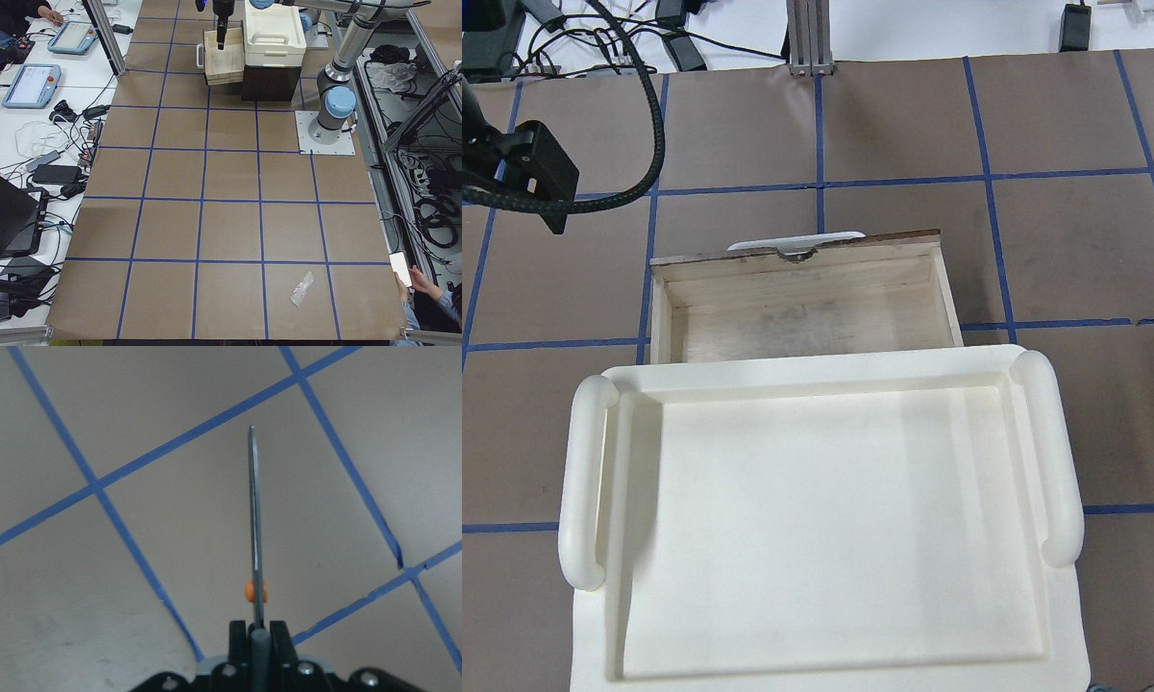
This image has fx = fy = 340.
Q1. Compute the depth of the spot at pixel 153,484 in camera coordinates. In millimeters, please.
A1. 336 mm

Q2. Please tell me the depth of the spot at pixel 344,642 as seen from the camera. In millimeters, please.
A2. 352 mm

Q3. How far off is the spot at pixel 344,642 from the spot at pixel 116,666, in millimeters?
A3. 237 mm

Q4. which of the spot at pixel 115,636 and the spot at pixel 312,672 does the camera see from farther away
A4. the spot at pixel 115,636

